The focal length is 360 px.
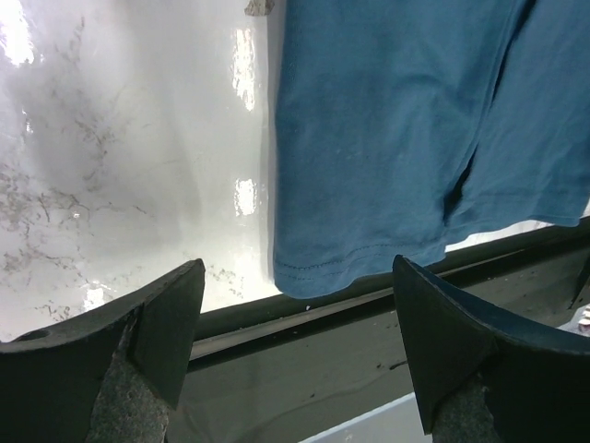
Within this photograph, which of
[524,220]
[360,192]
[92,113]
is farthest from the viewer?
[524,220]

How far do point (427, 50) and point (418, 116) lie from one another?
30 millimetres

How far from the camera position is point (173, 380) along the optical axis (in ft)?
0.37

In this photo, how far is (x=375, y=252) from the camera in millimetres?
204

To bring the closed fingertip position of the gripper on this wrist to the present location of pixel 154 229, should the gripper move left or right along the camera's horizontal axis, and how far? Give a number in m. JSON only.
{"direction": "left", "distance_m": 0.060}

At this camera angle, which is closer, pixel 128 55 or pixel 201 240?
pixel 128 55

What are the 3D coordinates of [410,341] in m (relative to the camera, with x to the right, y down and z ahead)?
(0.038, 0.041, 0.124)

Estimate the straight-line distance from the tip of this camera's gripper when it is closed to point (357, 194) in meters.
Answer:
0.06

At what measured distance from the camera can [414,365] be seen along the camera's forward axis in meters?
0.12

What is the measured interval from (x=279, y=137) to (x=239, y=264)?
0.07m

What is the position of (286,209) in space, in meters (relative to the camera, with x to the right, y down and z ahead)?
(-0.006, -0.006, 0.167)

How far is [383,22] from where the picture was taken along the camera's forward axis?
14.6cm

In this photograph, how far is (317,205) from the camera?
173 mm

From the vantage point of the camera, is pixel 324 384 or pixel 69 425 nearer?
pixel 69 425

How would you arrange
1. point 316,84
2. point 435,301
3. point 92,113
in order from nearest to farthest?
point 435,301 → point 92,113 → point 316,84

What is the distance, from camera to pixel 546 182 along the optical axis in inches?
9.73

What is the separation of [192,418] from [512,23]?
0.905 ft

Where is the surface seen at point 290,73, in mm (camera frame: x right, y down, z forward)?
(-4, -58, 140)

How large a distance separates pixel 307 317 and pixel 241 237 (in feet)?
0.27

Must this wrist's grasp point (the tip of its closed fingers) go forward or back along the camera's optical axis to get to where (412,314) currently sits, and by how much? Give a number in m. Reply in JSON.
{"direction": "back", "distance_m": 0.027}

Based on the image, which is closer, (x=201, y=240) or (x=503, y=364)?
(x=503, y=364)

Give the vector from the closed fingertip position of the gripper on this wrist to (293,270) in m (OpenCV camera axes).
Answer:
(-0.002, 0.005, 0.031)

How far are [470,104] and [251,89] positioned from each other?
0.11 m

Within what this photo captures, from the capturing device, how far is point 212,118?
0.14m

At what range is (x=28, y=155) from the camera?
0.12 m

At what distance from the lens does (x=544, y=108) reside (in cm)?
21.2

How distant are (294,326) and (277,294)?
0.03m
